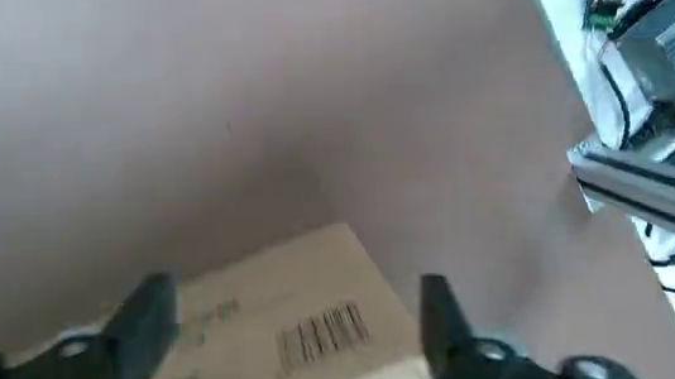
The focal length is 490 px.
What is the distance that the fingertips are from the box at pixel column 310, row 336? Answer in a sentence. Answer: The gap from the gripper tips to the box at pixel column 310, row 336 is around 16.6 centimetres.
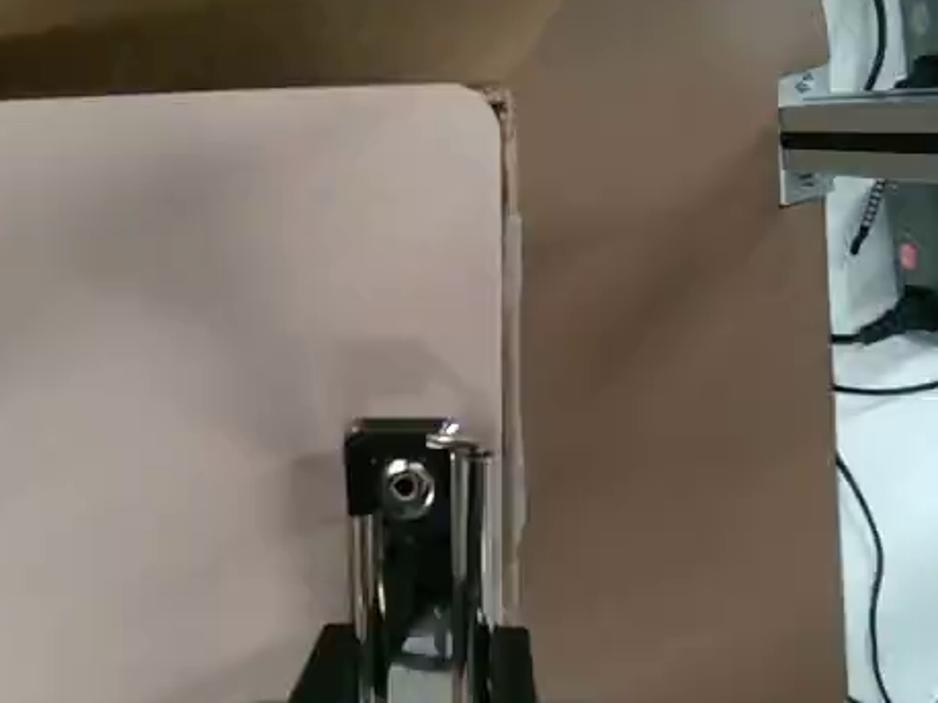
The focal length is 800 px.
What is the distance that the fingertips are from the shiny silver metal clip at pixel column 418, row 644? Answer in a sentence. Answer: The gap from the gripper tips to the shiny silver metal clip at pixel column 418, row 644 is around 1.4 centimetres.
